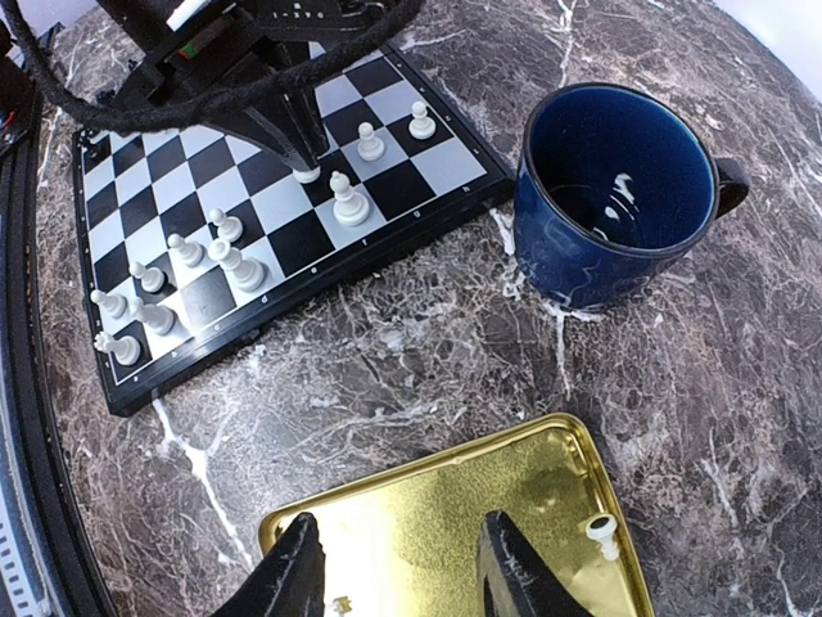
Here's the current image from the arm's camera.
### how far to strafe and how far to raise or lower to aim at the board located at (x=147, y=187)
In m, please.
left by 0.18 m / up by 0.05 m

### Determine the lateral and vertical displacement of the end effector required to align it with the white pawn located at (x=352, y=206) in the gripper's own frame. In m, please.
left by 0.03 m / up by 0.04 m

### Along the gripper's pointing direction, would the white pawn located at (x=352, y=206) lie beyond a 0.3 m advance? Reply YES or NO.
NO

### By how much, and which way, is the dark blue mug off to the side of the gripper? In m, please.
right by 0.12 m

### Along the gripper's own up/down axis, how far is the dark blue mug from the gripper's pointing line? In m, please.
up by 0.05 m

### Determine the axial distance between the fingertips and the dark blue mug. In m, please.
0.17 m

### What is the distance that the fingertips are from the gold tray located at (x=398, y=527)? In m, please.
0.12 m

